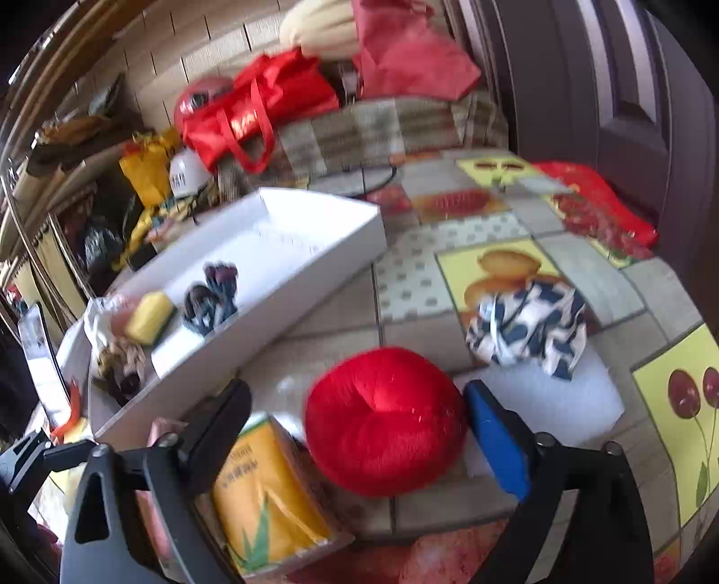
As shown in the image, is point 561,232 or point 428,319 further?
point 561,232

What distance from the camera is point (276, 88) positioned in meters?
0.450

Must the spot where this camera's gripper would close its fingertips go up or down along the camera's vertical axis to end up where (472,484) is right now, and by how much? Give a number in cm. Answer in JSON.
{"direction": "down", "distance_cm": 4.6}

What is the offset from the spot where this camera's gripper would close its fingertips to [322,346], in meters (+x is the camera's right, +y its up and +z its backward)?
(-0.024, 0.008, -0.056)

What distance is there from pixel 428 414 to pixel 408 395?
1.0cm

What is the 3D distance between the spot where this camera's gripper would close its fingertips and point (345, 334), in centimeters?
6.2

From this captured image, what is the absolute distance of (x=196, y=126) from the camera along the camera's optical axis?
51.6cm

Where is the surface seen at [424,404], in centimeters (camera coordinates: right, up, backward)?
(2.4, -3.5, -9.0)

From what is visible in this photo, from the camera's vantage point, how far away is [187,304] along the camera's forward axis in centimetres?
17.9

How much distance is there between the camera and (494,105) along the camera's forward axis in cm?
43.5

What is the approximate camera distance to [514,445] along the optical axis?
0.062 metres

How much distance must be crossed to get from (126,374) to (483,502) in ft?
0.899

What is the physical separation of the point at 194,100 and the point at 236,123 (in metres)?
0.237

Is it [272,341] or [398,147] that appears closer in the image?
[272,341]

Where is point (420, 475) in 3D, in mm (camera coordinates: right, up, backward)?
(21, -56, -76)

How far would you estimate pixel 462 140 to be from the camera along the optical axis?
1.610 ft

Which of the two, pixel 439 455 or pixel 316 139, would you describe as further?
pixel 316 139

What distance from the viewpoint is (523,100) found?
416 millimetres

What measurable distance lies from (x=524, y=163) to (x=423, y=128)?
0.801 feet

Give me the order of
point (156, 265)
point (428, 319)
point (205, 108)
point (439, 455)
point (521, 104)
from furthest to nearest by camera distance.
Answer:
point (205, 108) > point (521, 104) > point (156, 265) > point (428, 319) > point (439, 455)

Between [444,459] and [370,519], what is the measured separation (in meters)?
0.056

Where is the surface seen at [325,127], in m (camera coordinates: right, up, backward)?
(-0.070, 0.396, -0.531)

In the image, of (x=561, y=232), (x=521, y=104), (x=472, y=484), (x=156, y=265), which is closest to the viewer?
(x=472, y=484)

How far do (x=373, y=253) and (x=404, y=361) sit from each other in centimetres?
14.5

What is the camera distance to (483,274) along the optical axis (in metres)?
0.199

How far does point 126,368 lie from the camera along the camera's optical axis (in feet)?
0.576

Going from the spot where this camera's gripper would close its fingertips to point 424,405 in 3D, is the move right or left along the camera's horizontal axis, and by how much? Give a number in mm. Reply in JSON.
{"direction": "right", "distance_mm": 22}
